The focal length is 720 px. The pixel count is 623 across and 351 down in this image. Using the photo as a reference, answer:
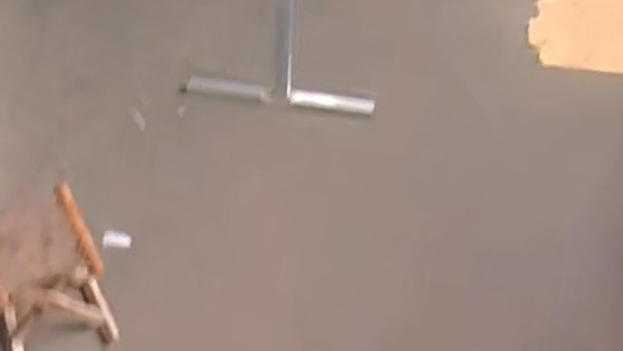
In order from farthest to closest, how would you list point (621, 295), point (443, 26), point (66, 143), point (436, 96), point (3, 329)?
1. point (443, 26)
2. point (436, 96)
3. point (66, 143)
4. point (621, 295)
5. point (3, 329)

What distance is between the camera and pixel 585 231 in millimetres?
1987

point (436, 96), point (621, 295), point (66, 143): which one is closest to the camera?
point (621, 295)

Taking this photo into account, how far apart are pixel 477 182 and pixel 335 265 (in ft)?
1.605

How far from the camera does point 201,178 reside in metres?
2.095

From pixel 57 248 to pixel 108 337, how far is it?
0.239 m

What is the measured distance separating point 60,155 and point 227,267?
613 millimetres

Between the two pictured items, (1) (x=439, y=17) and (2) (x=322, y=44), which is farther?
(1) (x=439, y=17)

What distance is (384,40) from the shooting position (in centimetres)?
238.3

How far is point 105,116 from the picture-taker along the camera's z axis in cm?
218.5

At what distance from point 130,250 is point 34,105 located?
2.152 ft

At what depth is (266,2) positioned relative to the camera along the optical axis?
234.0cm

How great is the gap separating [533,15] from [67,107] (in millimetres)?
1682

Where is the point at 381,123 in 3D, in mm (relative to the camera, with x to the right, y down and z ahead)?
(206, -155, 2227)

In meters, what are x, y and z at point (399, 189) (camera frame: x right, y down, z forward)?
(0.249, 0.041, 2.120)

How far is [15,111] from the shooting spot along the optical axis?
7.144ft

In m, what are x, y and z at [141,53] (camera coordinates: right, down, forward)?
(-0.544, -0.390, 2.310)

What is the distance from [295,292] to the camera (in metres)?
1.890

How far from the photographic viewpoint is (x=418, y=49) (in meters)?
2.420

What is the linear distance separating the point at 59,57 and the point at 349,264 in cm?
114.2

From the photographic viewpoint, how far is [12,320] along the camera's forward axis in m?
1.519

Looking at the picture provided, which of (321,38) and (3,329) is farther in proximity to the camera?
(321,38)

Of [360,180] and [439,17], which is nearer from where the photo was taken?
[360,180]
